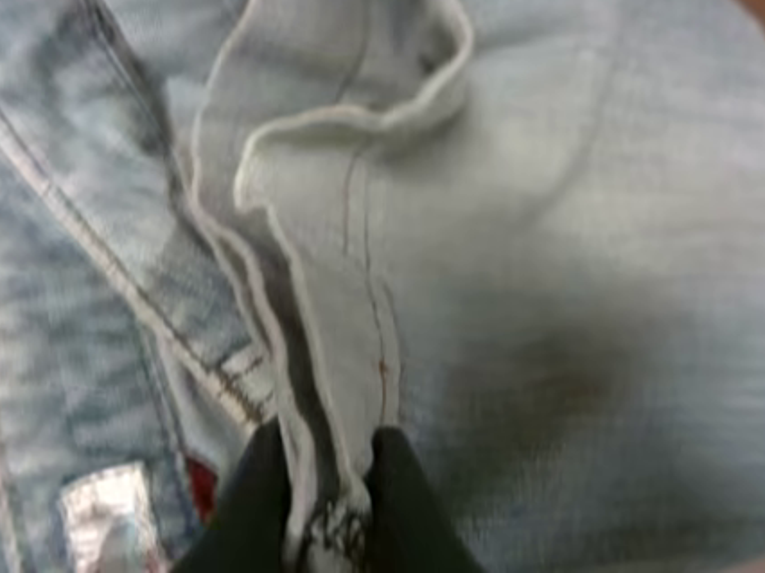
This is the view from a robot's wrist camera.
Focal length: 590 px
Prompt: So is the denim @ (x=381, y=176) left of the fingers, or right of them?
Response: right

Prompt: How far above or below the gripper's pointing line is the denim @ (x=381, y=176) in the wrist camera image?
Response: up by 1.0cm

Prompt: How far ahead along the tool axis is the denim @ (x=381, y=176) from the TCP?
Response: 11.1cm

